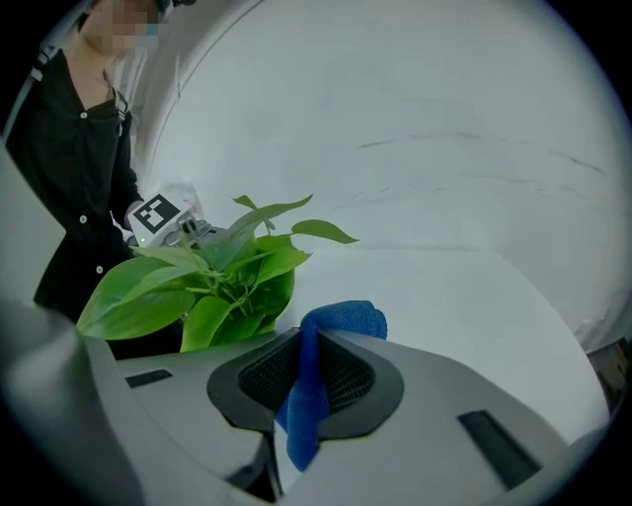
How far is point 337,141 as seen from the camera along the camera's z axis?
35.7cm

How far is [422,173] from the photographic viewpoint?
296 mm

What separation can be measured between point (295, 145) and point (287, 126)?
0.08 metres

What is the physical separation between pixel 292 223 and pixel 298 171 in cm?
17.5

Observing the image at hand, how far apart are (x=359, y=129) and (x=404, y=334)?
65.2 cm

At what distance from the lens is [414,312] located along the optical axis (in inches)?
15.88

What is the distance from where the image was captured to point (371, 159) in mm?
338

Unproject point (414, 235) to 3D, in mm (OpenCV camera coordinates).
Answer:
(262, -45, 355)

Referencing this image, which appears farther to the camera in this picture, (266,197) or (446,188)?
(266,197)

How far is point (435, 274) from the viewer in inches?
13.74

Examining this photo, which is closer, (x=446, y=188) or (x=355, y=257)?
(x=446, y=188)

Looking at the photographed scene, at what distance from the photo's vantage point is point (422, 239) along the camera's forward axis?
0.35 meters

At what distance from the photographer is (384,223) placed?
0.38 metres

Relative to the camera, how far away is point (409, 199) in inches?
13.05

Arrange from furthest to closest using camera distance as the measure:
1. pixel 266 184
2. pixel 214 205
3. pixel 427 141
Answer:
pixel 214 205, pixel 266 184, pixel 427 141

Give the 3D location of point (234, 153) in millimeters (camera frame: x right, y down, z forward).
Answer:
(-351, -427, 530)

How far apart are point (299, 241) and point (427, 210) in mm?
400

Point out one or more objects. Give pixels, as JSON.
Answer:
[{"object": "leaves", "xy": [212, 288]}]
